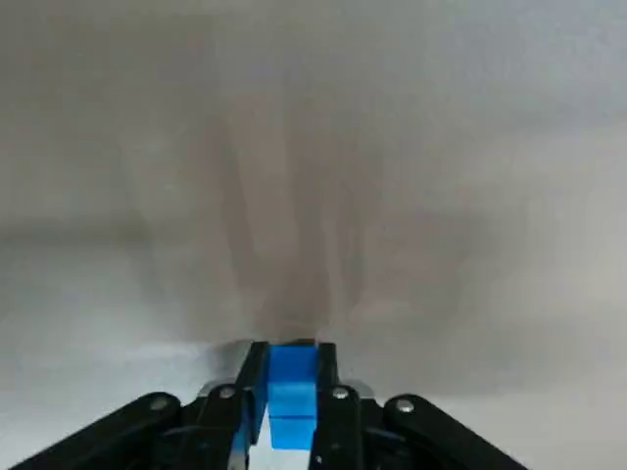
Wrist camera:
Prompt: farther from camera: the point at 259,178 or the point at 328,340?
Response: The point at 328,340

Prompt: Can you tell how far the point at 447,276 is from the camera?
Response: About 148 millimeters

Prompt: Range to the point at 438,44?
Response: About 117 millimeters

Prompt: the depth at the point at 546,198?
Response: About 138 millimeters

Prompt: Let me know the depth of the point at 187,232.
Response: About 138 millimeters

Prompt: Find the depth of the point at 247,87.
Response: About 120 millimeters

